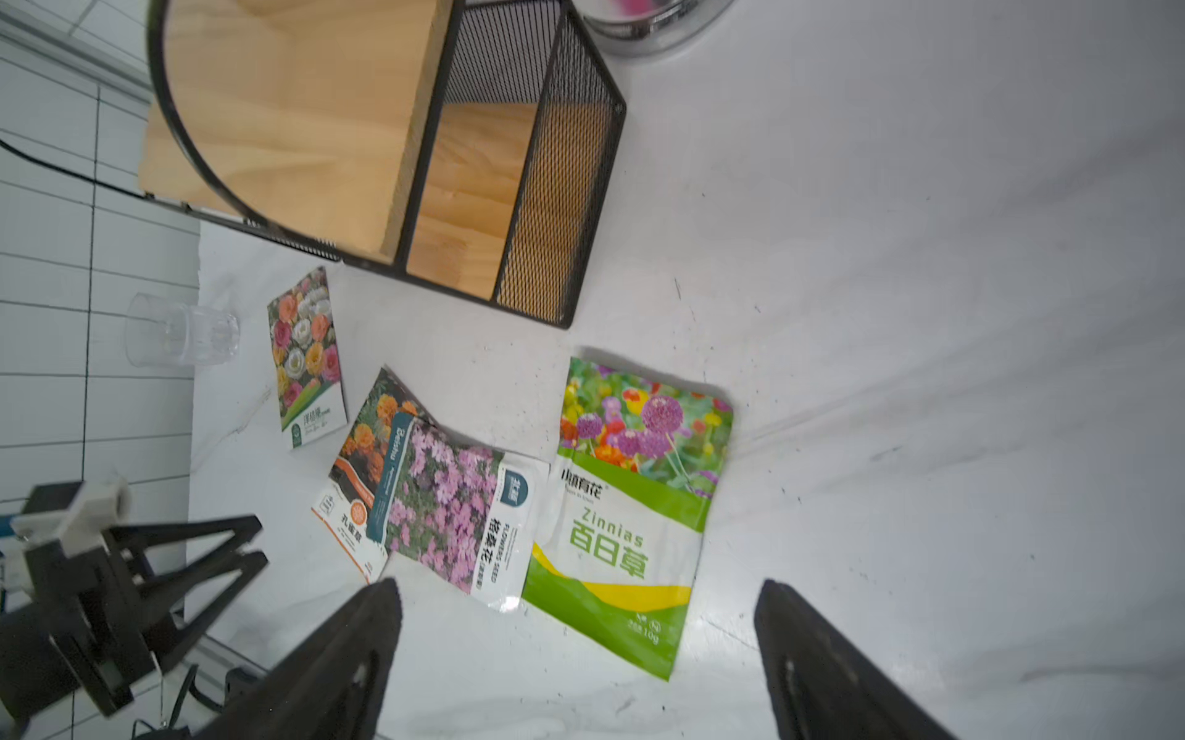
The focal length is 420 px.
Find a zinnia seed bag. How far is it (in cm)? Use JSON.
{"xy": [644, 435], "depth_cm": 28.0}
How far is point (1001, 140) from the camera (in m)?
0.209
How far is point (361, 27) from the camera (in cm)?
18.3
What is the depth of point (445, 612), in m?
0.364
